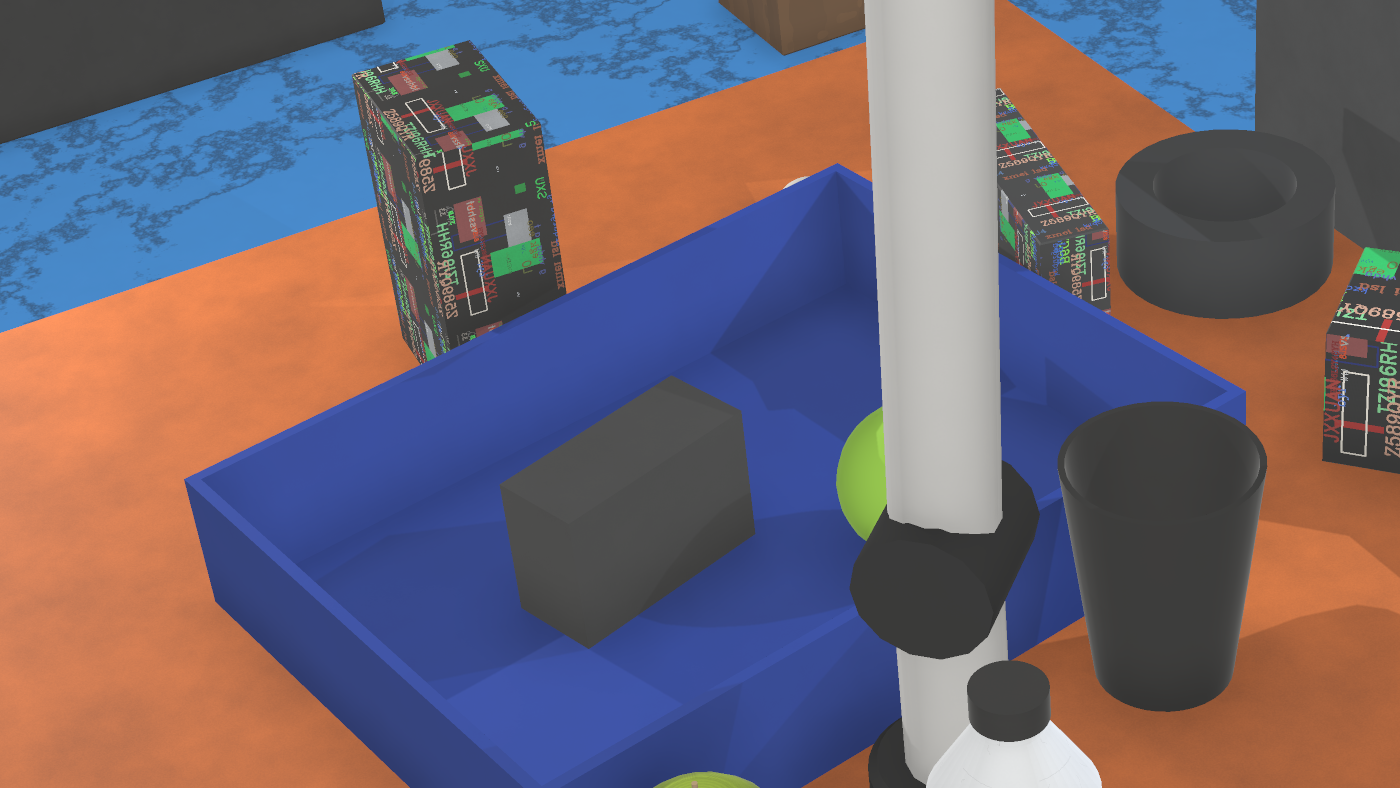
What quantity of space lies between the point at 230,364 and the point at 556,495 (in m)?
0.328

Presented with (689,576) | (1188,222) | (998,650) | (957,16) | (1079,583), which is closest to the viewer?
(957,16)

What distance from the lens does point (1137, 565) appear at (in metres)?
1.198

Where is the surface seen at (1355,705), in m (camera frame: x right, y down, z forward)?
(0.287, 0.137, 1.246)

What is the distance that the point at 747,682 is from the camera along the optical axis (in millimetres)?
1188

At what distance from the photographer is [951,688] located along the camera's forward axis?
3.752 ft

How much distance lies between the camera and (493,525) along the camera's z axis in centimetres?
141.1

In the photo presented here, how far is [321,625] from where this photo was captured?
50.00 inches

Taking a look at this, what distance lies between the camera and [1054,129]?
1678 millimetres

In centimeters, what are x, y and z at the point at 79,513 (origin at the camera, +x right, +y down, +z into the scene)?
(-31.9, 6.1, 146.1)

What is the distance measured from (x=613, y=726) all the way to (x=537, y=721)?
3.6 centimetres

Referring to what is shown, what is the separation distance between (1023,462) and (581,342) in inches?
9.21

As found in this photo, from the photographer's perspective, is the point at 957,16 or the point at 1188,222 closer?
the point at 957,16

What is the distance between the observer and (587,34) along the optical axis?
3626 millimetres

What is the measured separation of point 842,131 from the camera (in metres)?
1.701

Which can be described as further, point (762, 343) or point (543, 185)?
point (762, 343)

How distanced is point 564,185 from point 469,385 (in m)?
0.288

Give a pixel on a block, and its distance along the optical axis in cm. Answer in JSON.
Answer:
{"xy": [629, 510], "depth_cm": 131.0}
